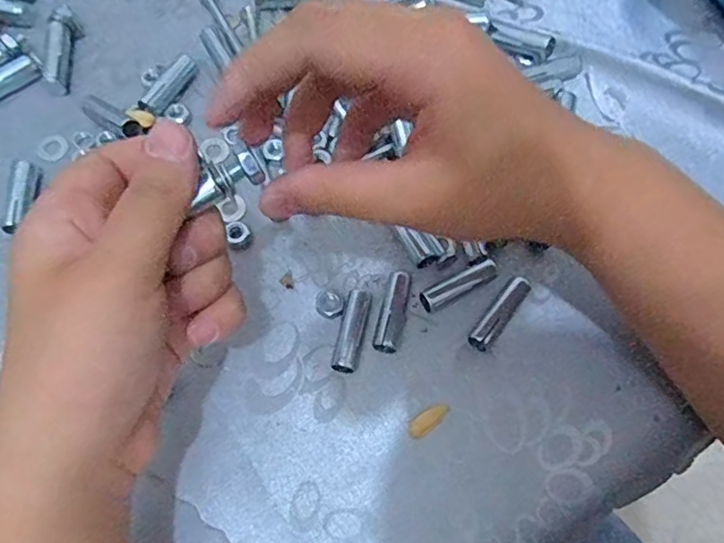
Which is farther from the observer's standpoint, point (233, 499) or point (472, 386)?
point (472, 386)

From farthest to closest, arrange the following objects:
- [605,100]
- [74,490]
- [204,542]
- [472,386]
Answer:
1. [605,100]
2. [472,386]
3. [204,542]
4. [74,490]

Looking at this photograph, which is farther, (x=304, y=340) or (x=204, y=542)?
(x=304, y=340)

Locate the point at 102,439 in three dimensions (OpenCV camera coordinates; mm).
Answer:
(-77, 51, 163)

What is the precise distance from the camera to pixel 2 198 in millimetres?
297

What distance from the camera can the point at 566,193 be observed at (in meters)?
0.194

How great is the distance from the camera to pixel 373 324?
0.267 meters

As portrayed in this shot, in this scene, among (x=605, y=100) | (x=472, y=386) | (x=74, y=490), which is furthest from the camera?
(x=605, y=100)

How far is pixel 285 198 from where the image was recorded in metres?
0.200

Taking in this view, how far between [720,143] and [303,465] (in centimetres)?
28.2

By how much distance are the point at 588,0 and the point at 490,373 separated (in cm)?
25.1

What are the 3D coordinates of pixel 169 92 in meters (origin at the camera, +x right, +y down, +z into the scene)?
(-0.104, -0.094, 0.320)

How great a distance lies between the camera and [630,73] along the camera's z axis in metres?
0.329

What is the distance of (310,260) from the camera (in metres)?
0.285

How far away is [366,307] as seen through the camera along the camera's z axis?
0.882 ft

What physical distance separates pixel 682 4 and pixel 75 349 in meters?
0.390

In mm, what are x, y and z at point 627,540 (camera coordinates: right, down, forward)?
(209, 212, 412)

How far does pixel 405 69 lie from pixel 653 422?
193 millimetres

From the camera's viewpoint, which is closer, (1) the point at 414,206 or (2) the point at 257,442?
(1) the point at 414,206

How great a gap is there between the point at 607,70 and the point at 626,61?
0.036 ft

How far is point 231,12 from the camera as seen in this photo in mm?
356

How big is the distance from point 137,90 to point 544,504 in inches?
11.75

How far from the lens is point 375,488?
0.771ft
